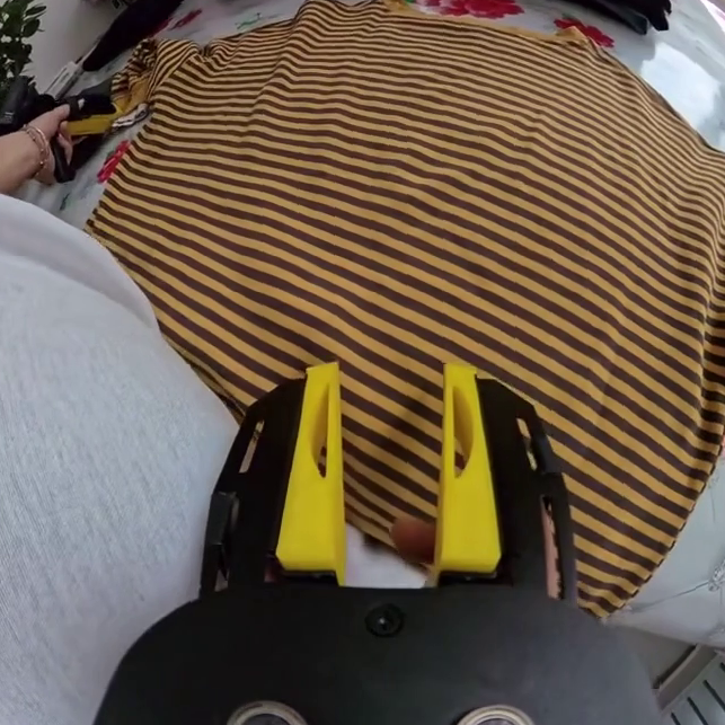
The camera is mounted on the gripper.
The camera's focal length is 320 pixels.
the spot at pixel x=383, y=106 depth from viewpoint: 22.4cm.
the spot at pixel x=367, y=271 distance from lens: 21.6cm.
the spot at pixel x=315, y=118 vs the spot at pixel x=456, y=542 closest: The spot at pixel x=456, y=542.
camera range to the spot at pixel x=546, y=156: 19.4cm.
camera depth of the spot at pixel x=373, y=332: 20.8cm.
